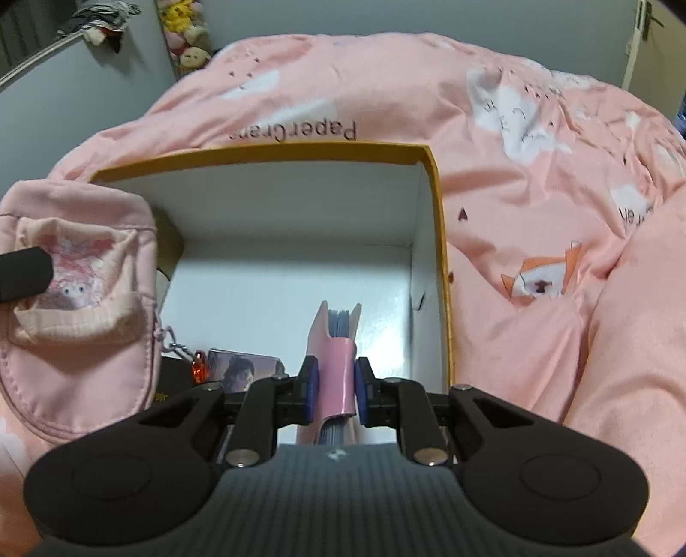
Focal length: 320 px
Measured from the camera, the spot at (250, 372) is 8.6 inches away.
Measured point to point, the spot at (221, 324) and the spot at (305, 48) are 28.7 inches apart.
Measured from the camera, the spot at (305, 48) is 25.0 inches away.
